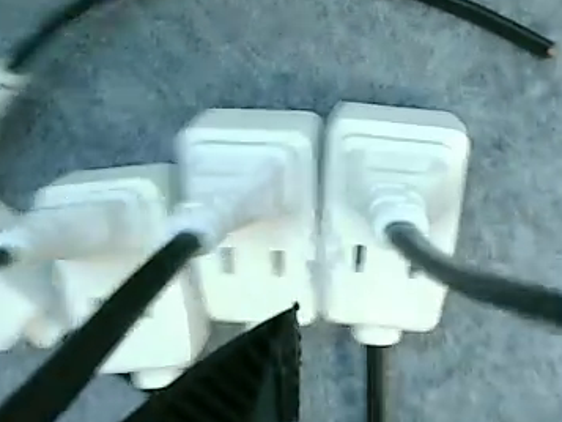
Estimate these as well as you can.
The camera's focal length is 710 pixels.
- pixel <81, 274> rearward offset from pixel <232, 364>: 0.058 m.
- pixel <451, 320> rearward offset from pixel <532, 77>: 0.025 m.
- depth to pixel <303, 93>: 0.173 m.
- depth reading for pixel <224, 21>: 0.172 m.
